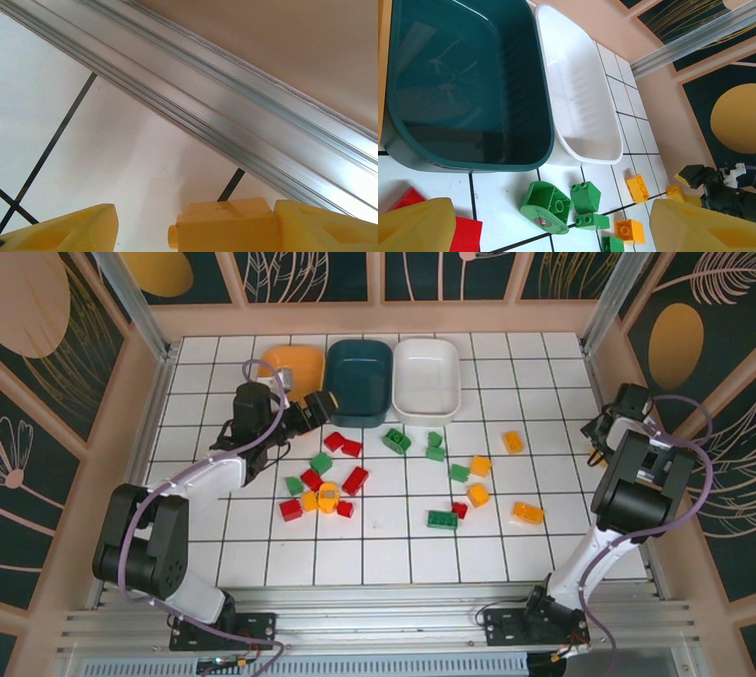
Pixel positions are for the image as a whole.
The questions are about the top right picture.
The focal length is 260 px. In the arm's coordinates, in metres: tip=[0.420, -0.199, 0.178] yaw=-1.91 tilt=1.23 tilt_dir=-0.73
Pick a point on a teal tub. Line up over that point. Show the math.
Teal tub: at (460, 65)
Where the gripper would land: (388, 249)
Error right in the image ≈ 0.012 m
Error up in the image ≈ 0.194 m
Image right, in the arm's axes = (cos(yaw), sin(yaw)) = (cos(-1.91), sin(-1.91)) = (-0.333, -0.943)
Image up, in the arm's axes = (-sin(yaw), cos(yaw)) = (0.943, -0.333)
Move = error right × image right + error up × image up = 0.012 × (-0.333, -0.943) + 0.194 × (0.943, -0.333) = (0.179, -0.076) m
Goal = tip + move = (0.420, -0.199) + (0.179, -0.076) = (0.599, -0.275) m
Length of the move = √(0.179² + (-0.076)²) = 0.194 m
Lined up before the move (within 0.02 m)? 0.194 ≥ 0.02, so no
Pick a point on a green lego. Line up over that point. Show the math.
Green lego: at (547, 204)
Where the gripper would land: (388, 249)
Error right in the image ≈ 0.128 m
Error up in the image ≈ 0.053 m
Image right, in the arm's axes = (cos(yaw), sin(yaw)) = (cos(-1.91), sin(-1.91)) = (-0.333, -0.943)
Image up, in the arm's axes = (-sin(yaw), cos(yaw)) = (0.943, -0.333)
Move = error right × image right + error up × image up = 0.128 × (-0.333, -0.943) + 0.053 × (0.943, -0.333) = (0.007, -0.138) m
Goal = tip + move = (0.420, -0.199) + (0.007, -0.138) = (0.427, -0.337) m
Length of the move = √(0.007² + (-0.138)²) = 0.138 m
Lined up before the move (within 0.02 m)? 0.138 ≥ 0.02, so no
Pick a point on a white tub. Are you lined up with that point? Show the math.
White tub: at (579, 104)
Where the gripper would land: (388, 249)
Error right in the image ≈ 0.231 m
Error up in the image ≈ 0.252 m
Image right, in the arm's axes = (cos(yaw), sin(yaw)) = (cos(-1.91), sin(-1.91)) = (-0.333, -0.943)
Image up, in the arm's axes = (-sin(yaw), cos(yaw)) = (0.943, -0.333)
Move = error right × image right + error up × image up = 0.231 × (-0.333, -0.943) + 0.252 × (0.943, -0.333) = (0.161, -0.302) m
Goal = tip + move = (0.420, -0.199) + (0.161, -0.302) = (0.581, -0.501) m
Length of the move = √(0.161² + (-0.302)²) = 0.342 m
Lined up (within 0.02 m)? 0.342 ≥ 0.02, so no
